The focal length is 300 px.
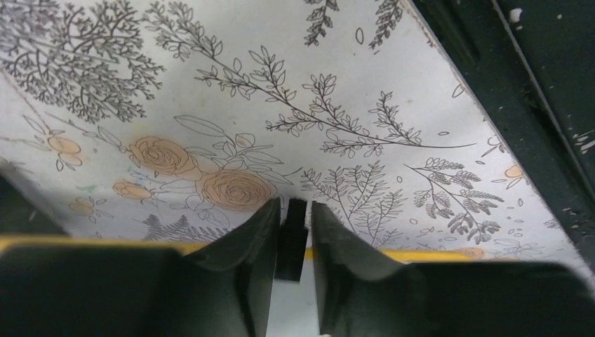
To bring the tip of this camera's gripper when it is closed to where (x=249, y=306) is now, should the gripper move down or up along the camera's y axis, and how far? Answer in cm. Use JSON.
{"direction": "down", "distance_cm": 2.2}

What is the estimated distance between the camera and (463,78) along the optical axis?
103mm

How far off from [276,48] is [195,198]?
10.2cm

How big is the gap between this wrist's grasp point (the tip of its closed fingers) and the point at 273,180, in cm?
1.8

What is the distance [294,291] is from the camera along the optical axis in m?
0.206

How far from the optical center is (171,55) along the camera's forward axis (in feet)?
0.322

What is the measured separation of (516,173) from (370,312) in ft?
0.433

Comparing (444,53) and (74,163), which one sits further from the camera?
(74,163)

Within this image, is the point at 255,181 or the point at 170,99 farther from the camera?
the point at 255,181

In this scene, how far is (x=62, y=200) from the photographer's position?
0.560 ft

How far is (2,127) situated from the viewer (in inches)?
4.94

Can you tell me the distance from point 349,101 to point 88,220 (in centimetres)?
17.9

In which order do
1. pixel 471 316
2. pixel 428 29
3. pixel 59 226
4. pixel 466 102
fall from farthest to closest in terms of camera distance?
pixel 59 226, pixel 466 102, pixel 428 29, pixel 471 316

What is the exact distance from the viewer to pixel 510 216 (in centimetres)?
17.7

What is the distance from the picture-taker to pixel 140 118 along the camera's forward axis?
0.120 meters

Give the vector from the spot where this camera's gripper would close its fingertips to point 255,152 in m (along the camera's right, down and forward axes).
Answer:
(-0.017, -0.027, -0.014)

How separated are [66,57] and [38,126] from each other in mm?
44

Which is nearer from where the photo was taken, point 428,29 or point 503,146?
point 428,29

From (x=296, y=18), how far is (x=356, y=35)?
0.019m

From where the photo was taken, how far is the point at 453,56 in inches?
3.81

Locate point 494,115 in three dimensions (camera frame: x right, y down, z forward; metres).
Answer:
(0.076, -0.022, 0.116)

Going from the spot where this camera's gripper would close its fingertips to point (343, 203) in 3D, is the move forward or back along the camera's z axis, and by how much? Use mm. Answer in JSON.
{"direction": "forward", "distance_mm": 19}

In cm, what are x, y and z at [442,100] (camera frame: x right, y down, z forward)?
(5.3, -2.6, 11.1)

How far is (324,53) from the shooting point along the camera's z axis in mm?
97

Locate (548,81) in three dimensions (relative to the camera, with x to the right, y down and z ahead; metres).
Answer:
(0.085, -0.031, 0.102)

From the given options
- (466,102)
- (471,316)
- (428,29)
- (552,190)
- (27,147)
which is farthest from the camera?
(552,190)

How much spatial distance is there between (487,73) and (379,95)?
3.6 centimetres
